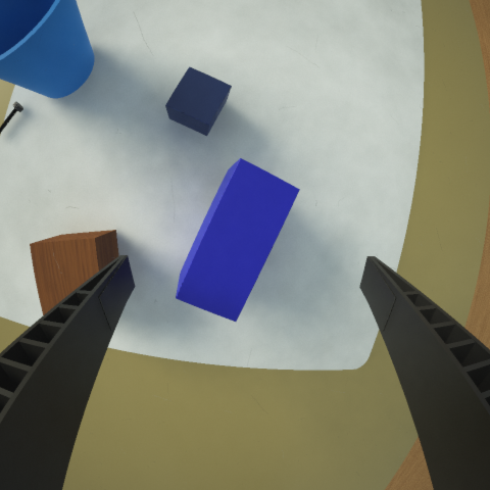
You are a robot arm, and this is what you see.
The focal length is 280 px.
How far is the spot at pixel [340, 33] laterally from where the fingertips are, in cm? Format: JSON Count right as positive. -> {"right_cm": 7.8}
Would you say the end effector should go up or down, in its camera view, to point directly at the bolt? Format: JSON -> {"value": "up"}
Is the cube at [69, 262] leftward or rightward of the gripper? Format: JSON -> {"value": "left"}
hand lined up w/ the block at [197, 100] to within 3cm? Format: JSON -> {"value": false}
